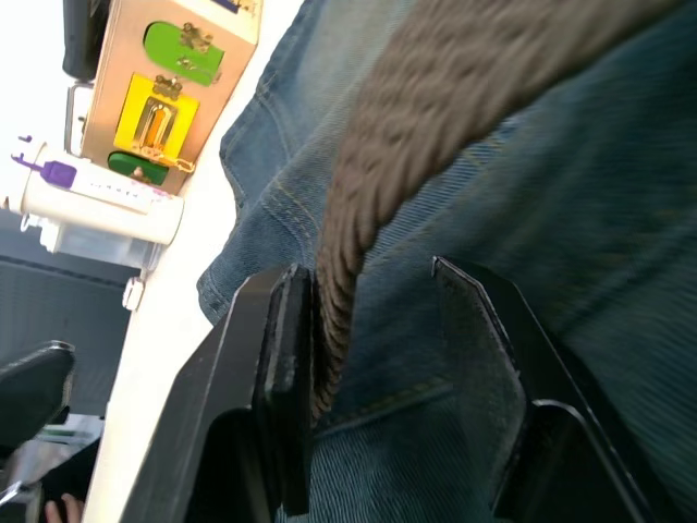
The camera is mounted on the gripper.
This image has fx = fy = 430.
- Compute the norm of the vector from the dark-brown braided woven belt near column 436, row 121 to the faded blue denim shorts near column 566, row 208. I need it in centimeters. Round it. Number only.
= 4
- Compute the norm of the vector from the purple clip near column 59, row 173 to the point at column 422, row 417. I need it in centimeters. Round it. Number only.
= 53
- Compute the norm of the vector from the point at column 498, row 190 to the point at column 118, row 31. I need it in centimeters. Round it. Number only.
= 46
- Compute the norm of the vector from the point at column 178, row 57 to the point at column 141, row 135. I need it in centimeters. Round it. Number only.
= 12
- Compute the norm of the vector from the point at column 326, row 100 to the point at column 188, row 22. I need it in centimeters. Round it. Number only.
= 28
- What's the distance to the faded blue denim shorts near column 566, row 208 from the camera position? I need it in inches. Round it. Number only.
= 3
